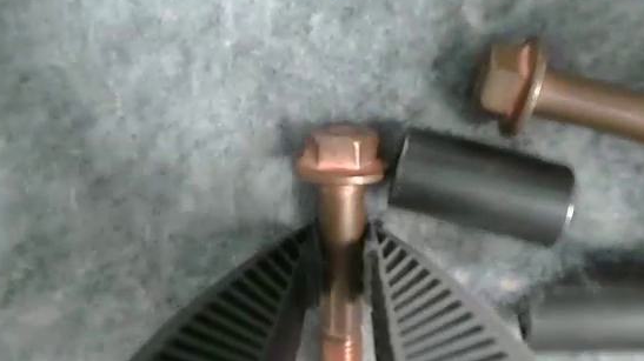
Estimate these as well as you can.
> would the black sleeve be more than 2.9 cm across
Yes or no?
No
> Give the depth of the copper bolt relative to the camera. Roughly is fine.
11 cm
> I need the length of the black sleeve. Roughly is fine.
3 cm
